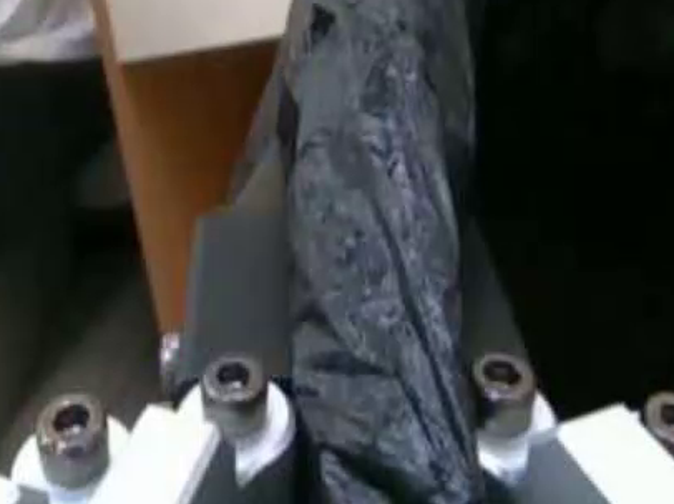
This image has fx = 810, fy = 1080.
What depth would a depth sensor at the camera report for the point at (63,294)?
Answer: approx. 95.1cm
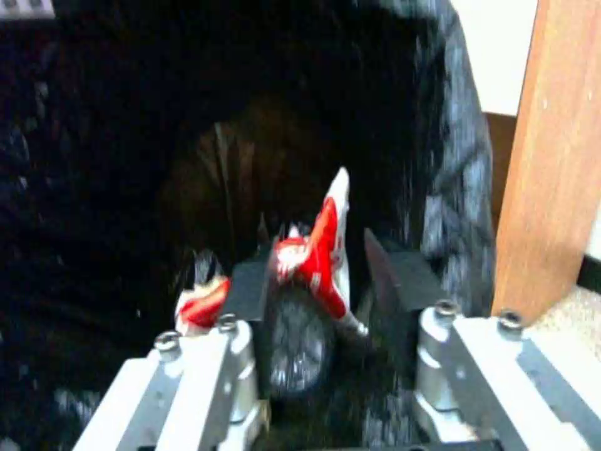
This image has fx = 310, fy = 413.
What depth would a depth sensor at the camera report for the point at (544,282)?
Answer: approx. 50.1cm
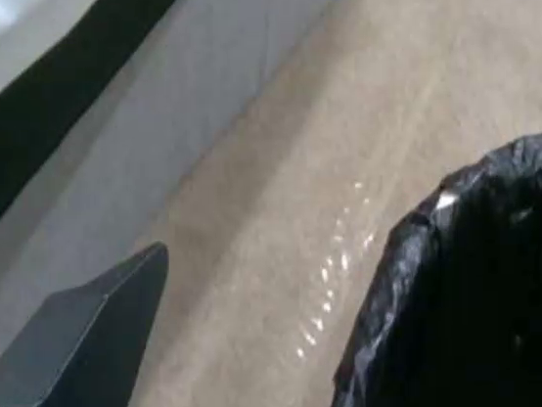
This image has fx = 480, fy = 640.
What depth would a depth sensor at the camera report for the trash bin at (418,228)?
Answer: approx. 19.6cm
